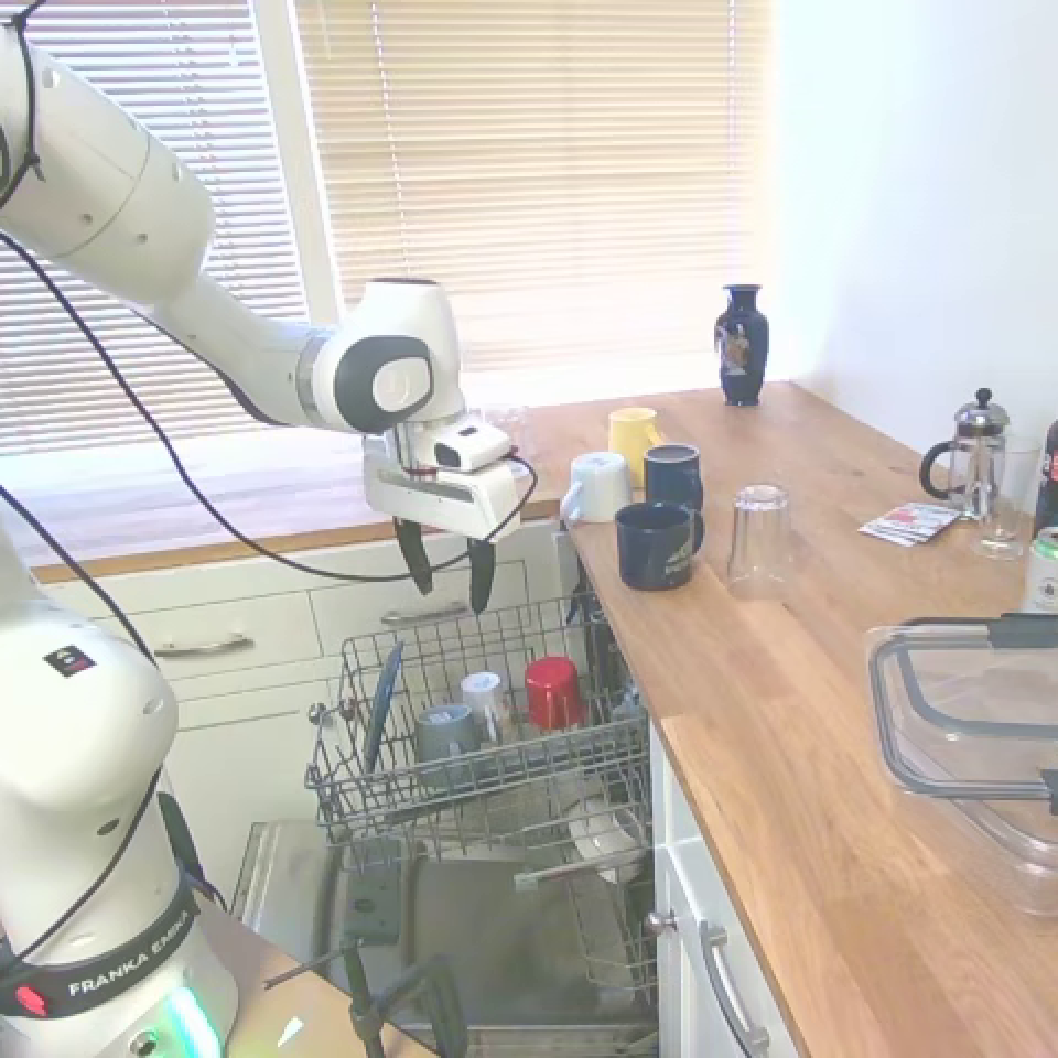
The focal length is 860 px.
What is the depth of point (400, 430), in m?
0.85
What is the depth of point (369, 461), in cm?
93.9
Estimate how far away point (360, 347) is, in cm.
74.7
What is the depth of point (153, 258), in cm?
57.6
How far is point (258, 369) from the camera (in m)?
0.78
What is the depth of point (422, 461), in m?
0.86
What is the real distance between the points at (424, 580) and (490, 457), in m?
0.21
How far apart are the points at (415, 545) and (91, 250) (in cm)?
46.8
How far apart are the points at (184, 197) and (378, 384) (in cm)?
21.9
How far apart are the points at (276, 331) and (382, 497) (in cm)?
21.9
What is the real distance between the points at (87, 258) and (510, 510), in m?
0.42
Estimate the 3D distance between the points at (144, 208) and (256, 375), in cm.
24.1
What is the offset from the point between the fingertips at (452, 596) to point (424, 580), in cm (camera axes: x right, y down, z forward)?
-3.5, -1.7, 1.4
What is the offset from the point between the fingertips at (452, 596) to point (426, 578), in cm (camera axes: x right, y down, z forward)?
-3.3, -1.9, 1.6
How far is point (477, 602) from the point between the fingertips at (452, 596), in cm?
5.1
